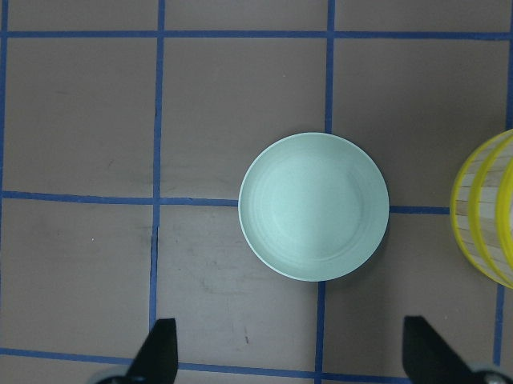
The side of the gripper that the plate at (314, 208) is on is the right.
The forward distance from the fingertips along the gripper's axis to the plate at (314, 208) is 14.2 inches.
